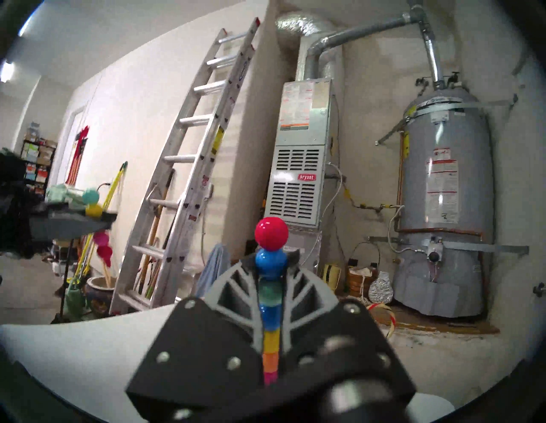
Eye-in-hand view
depth of the point at column 418, row 145
Report lengths in m. Answer: Roughly 1.3 m.
Find the depth of the point at column 132, row 78. Report lengths in m. Answer: Roughly 2.3 m.
Would you say the point at column 302, row 103 sits under 3 m away from the camera? True or false? Answer: True.
Which is the more distant of the point at column 68, row 166 and the point at column 433, row 274? Answer: The point at column 68, row 166.
Which is at less depth: the point at column 353, row 241 or the point at column 285, row 219? Answer: The point at column 285, row 219.
Length of the straight line joining the point at column 302, row 103 and the point at column 433, row 274? Report lengths in m. Answer: Roughly 1.3 m.
